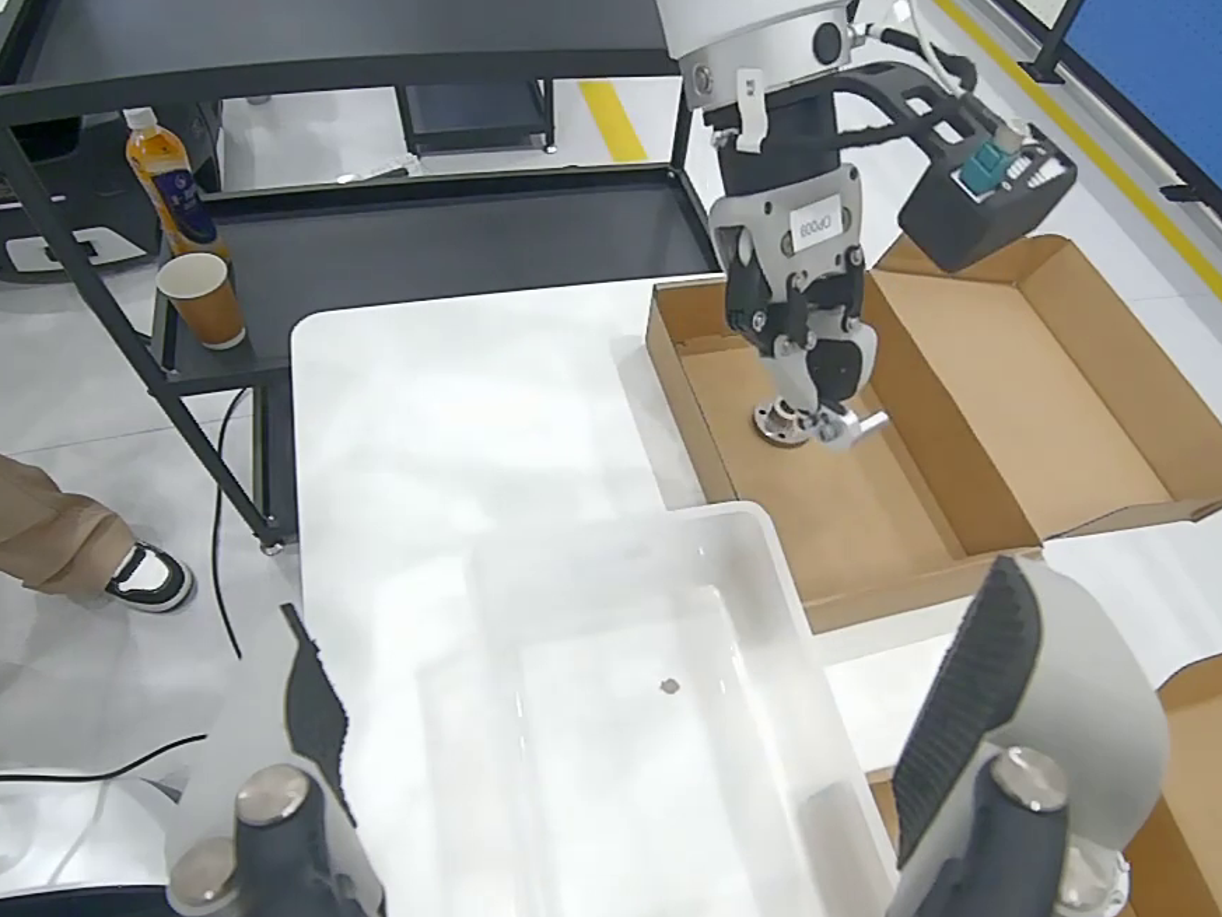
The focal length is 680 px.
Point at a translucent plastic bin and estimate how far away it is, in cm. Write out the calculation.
Location: (694, 822)
Edge pixels: (502, 786), (845, 731)
Apparent size = √((845 - 502)² + (786 - 731)²) = 347 px
True size ≈ 21.3 cm
Distance from the camera = focal length · true size / apparent size = 680 · 21.3 / 347 = 41.7 cm
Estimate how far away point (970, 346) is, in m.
0.607
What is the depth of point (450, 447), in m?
0.530
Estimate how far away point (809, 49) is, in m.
0.271
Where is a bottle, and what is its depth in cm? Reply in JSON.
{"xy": [154, 150], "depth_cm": 70.0}
